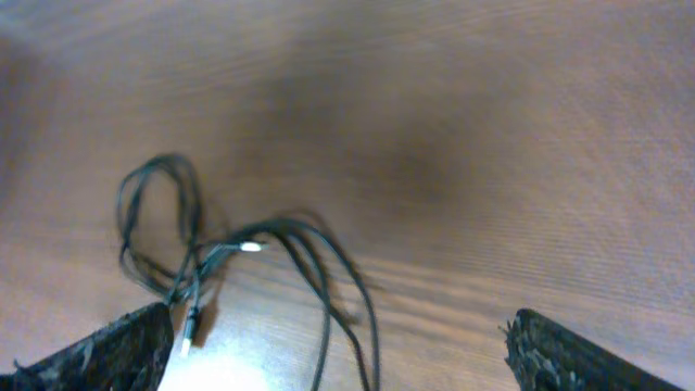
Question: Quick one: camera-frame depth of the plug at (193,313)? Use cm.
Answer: 26.9

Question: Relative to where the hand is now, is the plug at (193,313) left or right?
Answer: left

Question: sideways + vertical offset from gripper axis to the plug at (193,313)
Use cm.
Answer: 11.6 to the left; 12.3 down

